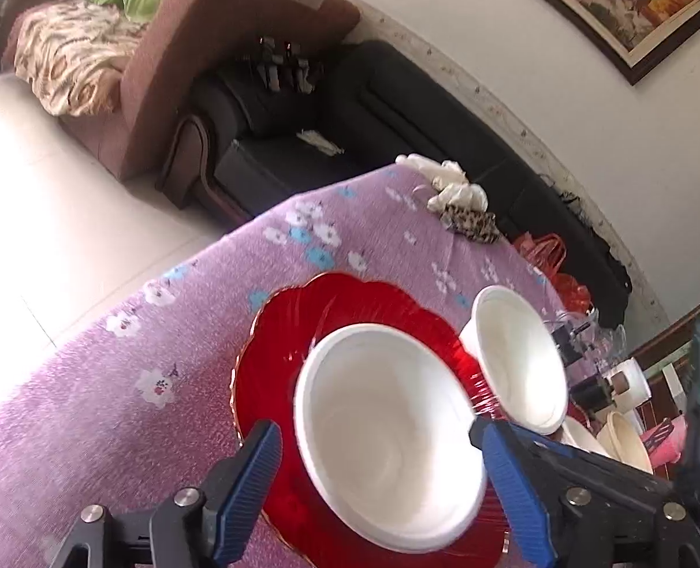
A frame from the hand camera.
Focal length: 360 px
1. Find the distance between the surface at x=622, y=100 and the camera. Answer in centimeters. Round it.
114 centimeters
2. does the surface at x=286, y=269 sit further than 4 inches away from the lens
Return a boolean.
true
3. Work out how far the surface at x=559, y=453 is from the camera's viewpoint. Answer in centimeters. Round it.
11 centimeters
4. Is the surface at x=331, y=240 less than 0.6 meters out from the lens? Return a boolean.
true
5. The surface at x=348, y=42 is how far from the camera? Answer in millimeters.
1503 millimeters
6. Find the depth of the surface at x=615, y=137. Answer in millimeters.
1241 millimeters
